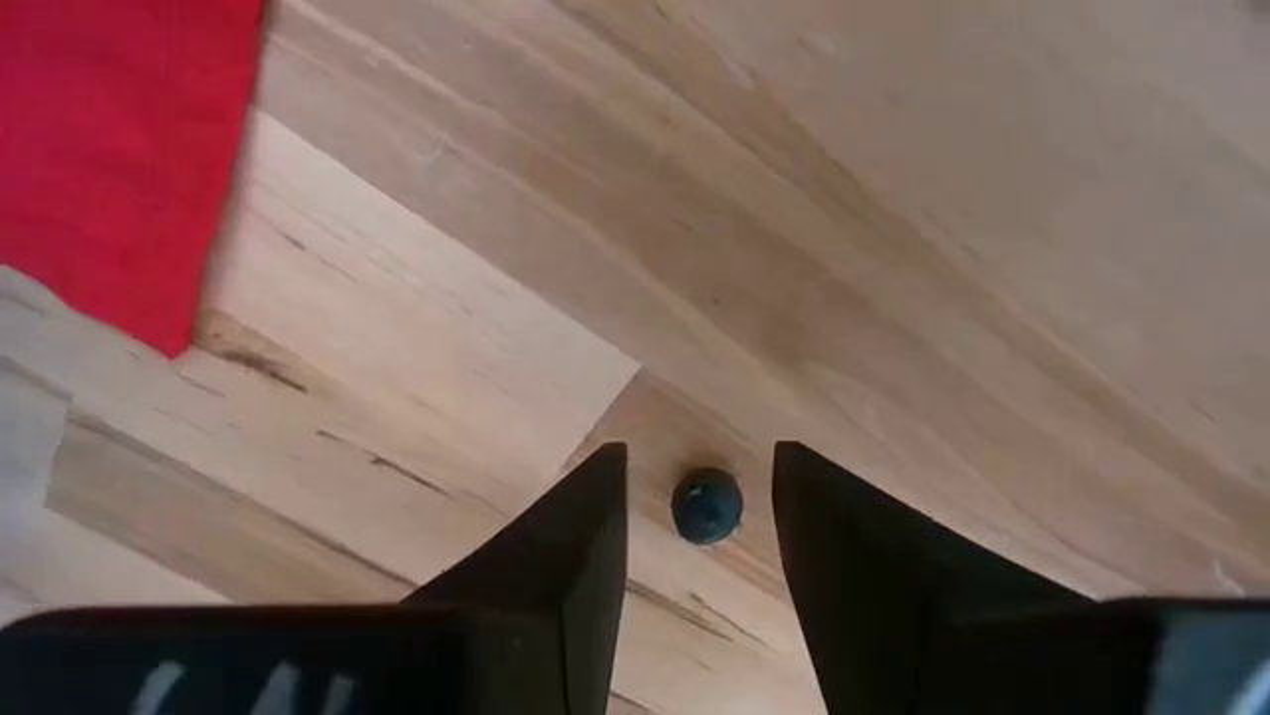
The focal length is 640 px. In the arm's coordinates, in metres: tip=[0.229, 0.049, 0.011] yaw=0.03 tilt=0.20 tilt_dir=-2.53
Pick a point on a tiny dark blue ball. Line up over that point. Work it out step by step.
Tiny dark blue ball: at (707, 505)
Going straight down, the gripper lands at: (719, 394)
Gap right in the picture ≈ -0.001 m
Gap up in the picture ≈ -0.020 m
Picture right, in the arm's axes = (cos(yaw), sin(yaw)) = (cos(0.03), sin(0.03)) = (1.000, 0.030)
Picture up, in the arm's axes = (-sin(yaw), cos(yaw)) = (-0.030, 1.000)
Move = gap right × picture right + gap up × picture up = -0.001 × (1.000, 0.030) + (-0.020) × (-0.030, 1.000) = (0.000, -0.020) m
Goal = tip + move = (0.229, 0.049) + (0.000, -0.020) = (0.229, 0.029) m
Distance to move = √(0.000² + (-0.020)²) = 0.02000 m
Already lined up (within 0.02 m)? 0.02000 ≥ 0.02, so no
